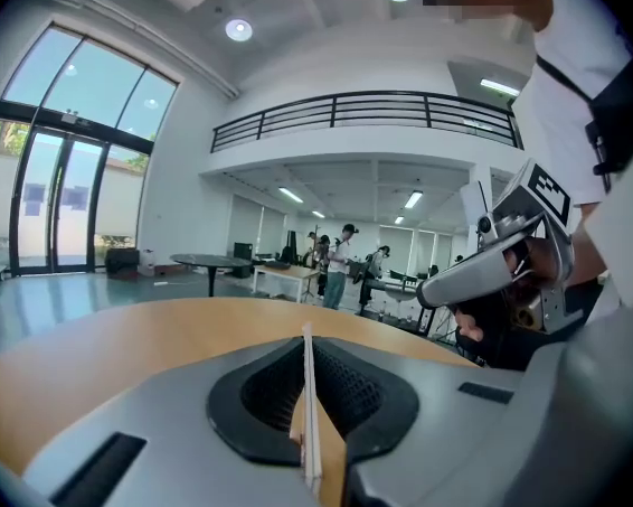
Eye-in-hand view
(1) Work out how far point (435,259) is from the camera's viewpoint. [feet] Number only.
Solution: 16.0
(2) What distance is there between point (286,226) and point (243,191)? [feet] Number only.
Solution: 7.2
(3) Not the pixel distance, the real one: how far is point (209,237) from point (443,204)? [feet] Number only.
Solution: 18.6
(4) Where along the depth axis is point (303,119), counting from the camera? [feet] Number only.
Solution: 7.9
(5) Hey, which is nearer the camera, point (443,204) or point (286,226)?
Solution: point (443,204)
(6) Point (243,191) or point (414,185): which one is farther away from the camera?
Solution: point (243,191)
